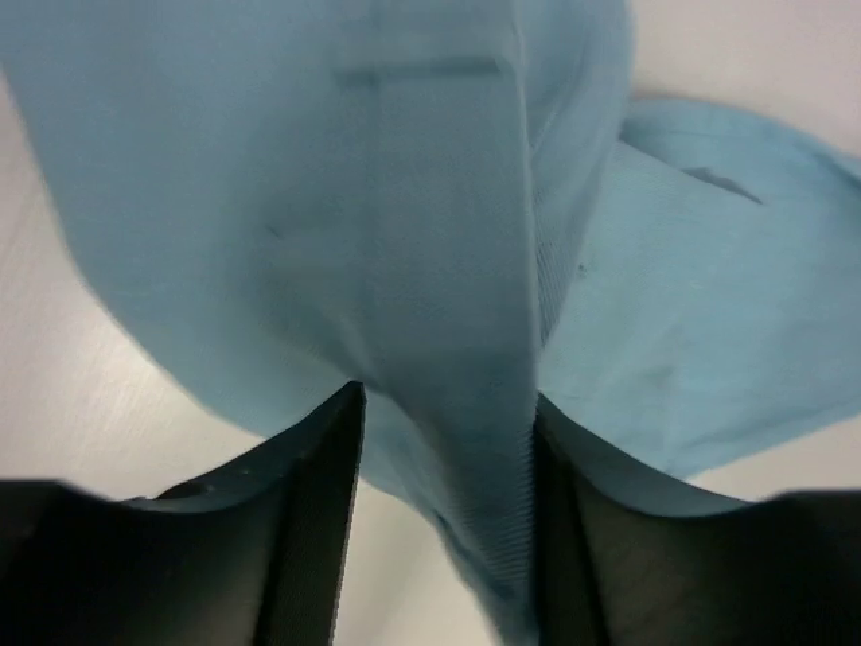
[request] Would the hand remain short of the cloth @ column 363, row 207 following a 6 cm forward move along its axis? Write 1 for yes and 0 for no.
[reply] 1
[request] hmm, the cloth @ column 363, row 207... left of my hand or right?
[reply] left
